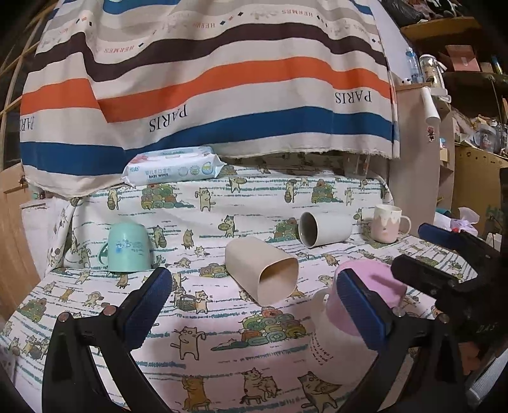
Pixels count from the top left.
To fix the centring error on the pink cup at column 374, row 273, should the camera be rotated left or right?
right
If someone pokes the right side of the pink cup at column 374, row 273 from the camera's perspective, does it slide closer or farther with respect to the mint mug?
closer
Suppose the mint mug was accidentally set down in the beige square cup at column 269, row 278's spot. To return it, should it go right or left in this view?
left
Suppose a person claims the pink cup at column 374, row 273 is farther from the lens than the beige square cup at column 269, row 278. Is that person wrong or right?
wrong
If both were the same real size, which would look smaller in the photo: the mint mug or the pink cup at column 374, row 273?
the mint mug
